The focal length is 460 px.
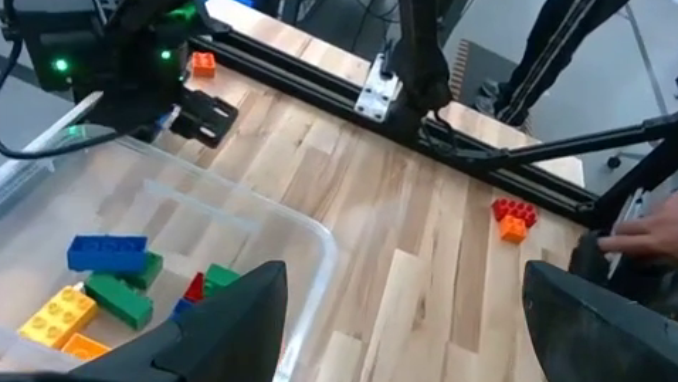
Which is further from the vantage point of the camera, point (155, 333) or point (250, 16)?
point (250, 16)

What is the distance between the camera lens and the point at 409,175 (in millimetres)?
699

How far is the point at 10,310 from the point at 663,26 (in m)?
5.322

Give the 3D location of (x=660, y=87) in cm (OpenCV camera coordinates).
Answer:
(242.1, -78.2, 331.0)

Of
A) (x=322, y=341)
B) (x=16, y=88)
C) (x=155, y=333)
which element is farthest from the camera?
(x=16, y=88)

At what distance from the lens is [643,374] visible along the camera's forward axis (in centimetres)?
6.4

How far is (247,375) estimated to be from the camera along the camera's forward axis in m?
0.080

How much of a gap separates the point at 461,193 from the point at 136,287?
1.537 feet

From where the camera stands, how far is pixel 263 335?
87 mm

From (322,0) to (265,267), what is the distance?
2374 mm

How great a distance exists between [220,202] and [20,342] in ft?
0.785

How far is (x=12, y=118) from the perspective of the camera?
1.613m

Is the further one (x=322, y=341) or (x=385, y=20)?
(x=385, y=20)

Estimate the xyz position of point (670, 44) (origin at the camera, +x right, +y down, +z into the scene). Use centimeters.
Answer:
(296.4, -131.0, 393.1)

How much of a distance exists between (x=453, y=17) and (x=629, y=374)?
6.020 feet

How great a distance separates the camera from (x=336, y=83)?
76.6 centimetres

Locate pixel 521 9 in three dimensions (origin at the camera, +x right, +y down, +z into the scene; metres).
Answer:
(1.344, -1.337, 3.327)

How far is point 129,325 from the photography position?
45.0cm

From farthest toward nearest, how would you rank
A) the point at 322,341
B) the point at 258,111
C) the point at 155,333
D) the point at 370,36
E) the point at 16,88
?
the point at 370,36 > the point at 16,88 > the point at 258,111 > the point at 322,341 > the point at 155,333

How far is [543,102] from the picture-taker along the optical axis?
270.9cm

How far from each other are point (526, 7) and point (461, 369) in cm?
350.7

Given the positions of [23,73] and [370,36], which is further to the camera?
[370,36]

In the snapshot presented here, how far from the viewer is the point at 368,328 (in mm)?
517
